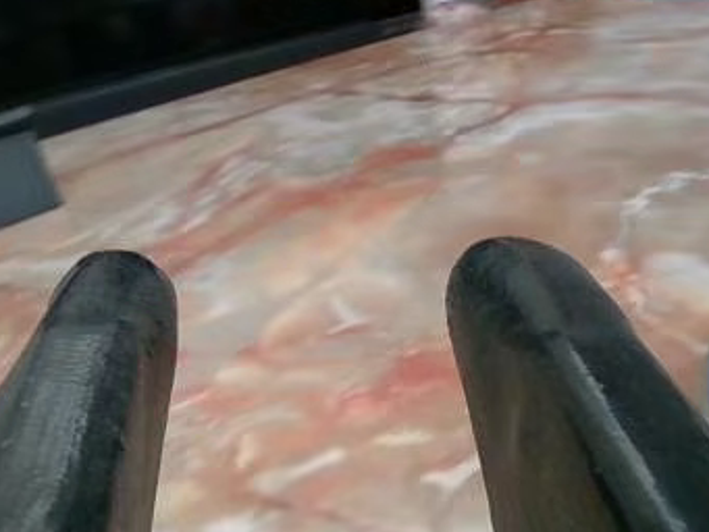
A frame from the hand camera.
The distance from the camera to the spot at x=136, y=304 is 88 millimetres.
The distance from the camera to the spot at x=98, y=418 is 67 millimetres.
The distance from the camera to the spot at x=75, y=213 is 622 millimetres.
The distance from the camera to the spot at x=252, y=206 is 570 millimetres.
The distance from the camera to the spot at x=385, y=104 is 721 millimetres.
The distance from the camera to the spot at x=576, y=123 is 606 millimetres.
